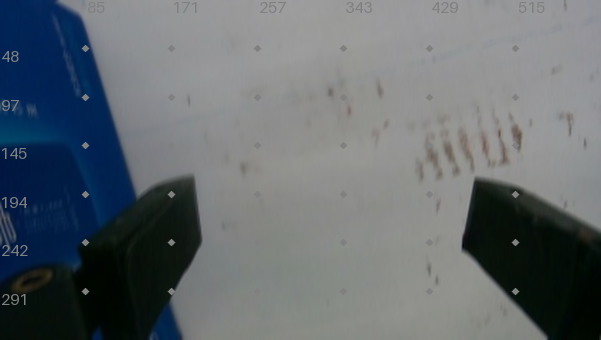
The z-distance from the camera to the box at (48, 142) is 5.9 inches.
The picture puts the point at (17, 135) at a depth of 5.3 inches.
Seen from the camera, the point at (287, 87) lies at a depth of 8.0 inches.
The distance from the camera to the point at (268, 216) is 8.3 inches.
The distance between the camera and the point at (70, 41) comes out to 7.3 inches.
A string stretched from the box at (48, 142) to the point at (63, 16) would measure 3.5 inches.
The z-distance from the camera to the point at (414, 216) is 8.2 inches.
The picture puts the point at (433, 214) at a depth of 8.1 inches.
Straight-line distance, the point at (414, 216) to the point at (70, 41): 9.6 inches.
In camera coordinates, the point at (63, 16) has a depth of 7.3 inches.
